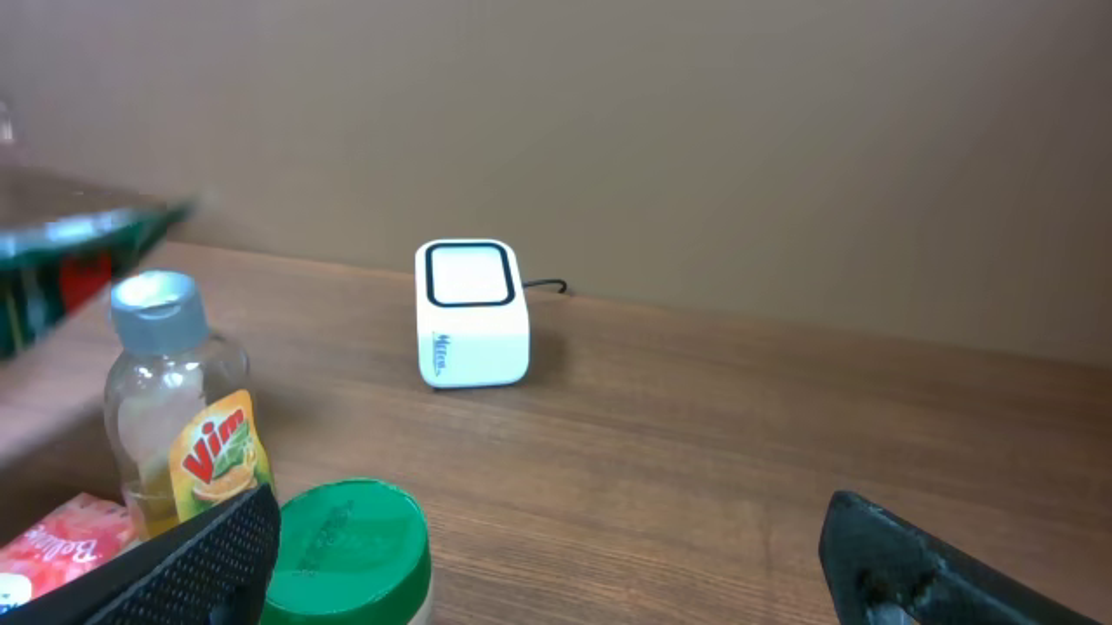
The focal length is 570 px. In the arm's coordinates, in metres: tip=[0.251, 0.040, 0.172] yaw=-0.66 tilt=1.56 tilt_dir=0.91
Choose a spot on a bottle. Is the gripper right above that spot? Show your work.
Bottle: pixel (179, 410)
Spot straight below the gripper: below the image
Offset right in the image ≈ -0.150 m
Offset up in the image ≈ 0.119 m
Image right, in the arm's axes = (cos(yaw), sin(yaw)) = (cos(-0.66), sin(-0.66)) = (0.790, -0.613)
Image up, in the arm's axes = (-sin(yaw), cos(yaw)) = (0.613, 0.790)
Move = offset right × image right + offset up × image up = -0.150 × (0.790, -0.613) + 0.119 × (0.613, 0.790) = (-0.046, 0.186) m
Goal = tip + move = (0.251, 0.040) + (-0.046, 0.186) = (0.205, 0.226) m
Distance to move = √((-0.046)² + 0.186²) = 0.192 m
Lined up (within 0.02 m)? 0.192 ≥ 0.02, so no
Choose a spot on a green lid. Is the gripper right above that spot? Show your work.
Green lid: pixel (353, 570)
Spot straight below the gripper: below the image
Offset right in the image ≈ -0.066 m
Offset up in the image ≈ 0.072 m
Image right, in the arm's axes = (cos(yaw), sin(yaw)) = (cos(-0.66), sin(-0.66)) = (0.790, -0.613)
Image up, in the arm's axes = (-sin(yaw), cos(yaw)) = (0.613, 0.790)
Move = offset right × image right + offset up × image up = -0.066 × (0.790, -0.613) + 0.072 × (0.613, 0.790) = (-0.008, 0.097) m
Goal = tip + move = (0.251, 0.040) + (-0.008, 0.097) = (0.243, 0.137) m
Distance to move = √((-0.008)² + 0.097²) = 0.097 m
Lined up (within 0.02 m)? 0.097 ≥ 0.02, so no
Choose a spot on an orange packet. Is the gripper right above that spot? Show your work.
Orange packet: pixel (79, 537)
Spot straight below the gripper: below the image
Offset right in the image ≈ -0.219 m
Offset up in the image ≈ 0.124 m
Image right, in the arm's axes = (cos(yaw), sin(yaw)) = (cos(-0.66), sin(-0.66)) = (0.790, -0.613)
Image up, in the arm's axes = (-sin(yaw), cos(yaw)) = (0.613, 0.790)
Move = offset right × image right + offset up × image up = -0.219 × (0.790, -0.613) + 0.124 × (0.613, 0.790) = (-0.097, 0.232) m
Goal = tip + move = (0.251, 0.040) + (-0.097, 0.232) = (0.154, 0.272) m
Distance to move = √((-0.097)² + 0.232²) = 0.251 m
Lined up (within 0.02 m)? 0.251 ≥ 0.02, so no
